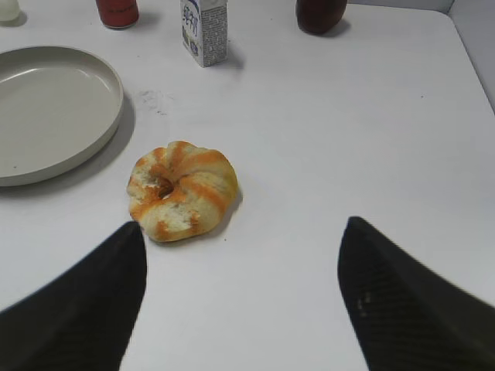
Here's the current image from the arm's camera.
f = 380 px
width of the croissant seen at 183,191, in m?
Just about 0.104 m.
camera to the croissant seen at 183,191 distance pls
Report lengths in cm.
About 33.6 cm from the camera.
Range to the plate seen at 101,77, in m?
Roughly 0.471 m.
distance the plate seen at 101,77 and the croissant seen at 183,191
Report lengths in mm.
Around 226 mm, point to point.
